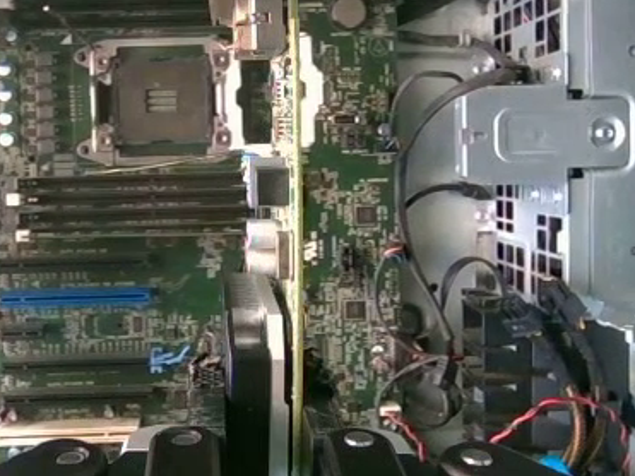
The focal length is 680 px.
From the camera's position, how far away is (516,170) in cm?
34.8

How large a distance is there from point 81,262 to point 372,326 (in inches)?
7.15

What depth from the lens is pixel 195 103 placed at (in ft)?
1.29

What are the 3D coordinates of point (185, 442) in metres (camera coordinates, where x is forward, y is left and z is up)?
(0.106, 0.021, -0.032)

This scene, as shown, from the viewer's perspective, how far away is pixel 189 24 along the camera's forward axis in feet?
1.27

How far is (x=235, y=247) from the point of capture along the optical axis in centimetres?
40.9

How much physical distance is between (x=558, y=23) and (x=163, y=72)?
217 millimetres

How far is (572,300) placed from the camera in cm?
34.5

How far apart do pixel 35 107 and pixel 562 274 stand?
30.7 centimetres

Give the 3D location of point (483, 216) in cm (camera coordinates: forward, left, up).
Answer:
(44.4, -10.4, 1.4)

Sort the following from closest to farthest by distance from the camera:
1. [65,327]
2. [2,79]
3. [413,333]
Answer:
[2,79], [65,327], [413,333]

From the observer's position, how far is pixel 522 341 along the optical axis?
1.189 ft

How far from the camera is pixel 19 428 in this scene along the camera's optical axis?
0.39 m

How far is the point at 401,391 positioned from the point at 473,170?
159 mm

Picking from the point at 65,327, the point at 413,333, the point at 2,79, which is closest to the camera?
the point at 2,79

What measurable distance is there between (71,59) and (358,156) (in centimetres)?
18.3

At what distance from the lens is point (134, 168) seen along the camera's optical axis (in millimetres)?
391

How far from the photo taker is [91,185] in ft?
1.27

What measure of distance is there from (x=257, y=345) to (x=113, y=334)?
29.5 cm

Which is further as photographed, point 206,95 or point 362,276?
point 362,276

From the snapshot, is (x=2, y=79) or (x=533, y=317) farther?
(x=2, y=79)

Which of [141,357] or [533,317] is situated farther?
[141,357]

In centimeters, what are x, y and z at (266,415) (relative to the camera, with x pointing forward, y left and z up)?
(13.3, 1.0, -3.4)
